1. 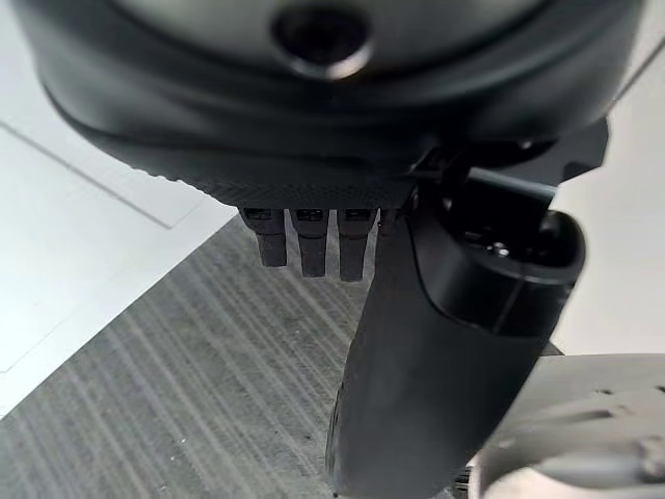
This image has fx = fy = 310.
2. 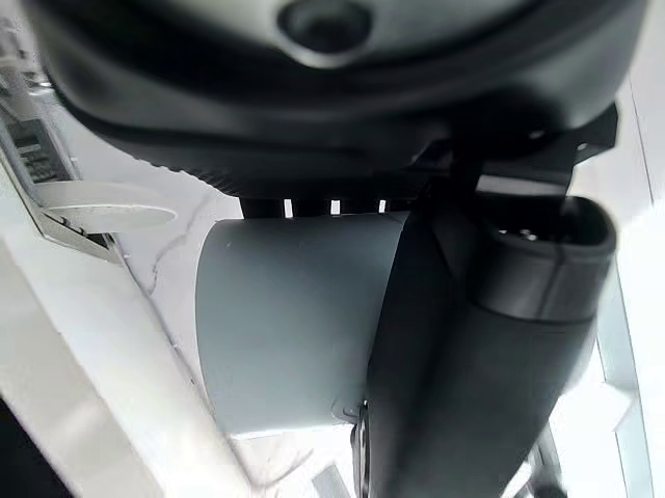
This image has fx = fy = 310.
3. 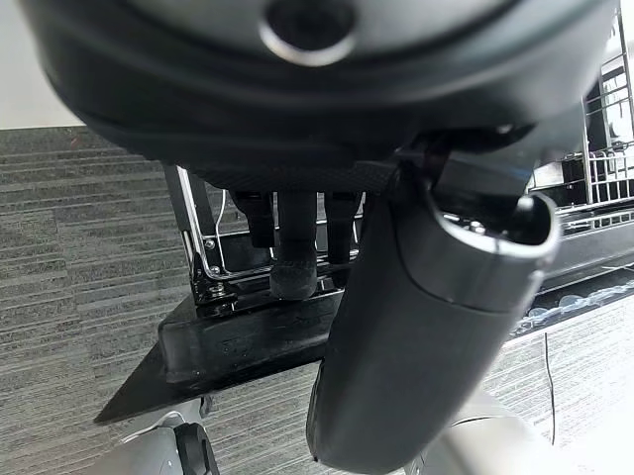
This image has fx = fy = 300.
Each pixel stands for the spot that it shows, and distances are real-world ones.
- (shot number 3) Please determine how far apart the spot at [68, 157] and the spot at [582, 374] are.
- Close to 155.7 cm.
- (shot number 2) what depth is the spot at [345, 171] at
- Close to 6.2 cm.
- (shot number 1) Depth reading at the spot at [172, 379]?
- Looks like 54.8 cm.
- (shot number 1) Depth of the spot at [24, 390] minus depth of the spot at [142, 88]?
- About 50.8 cm further away.
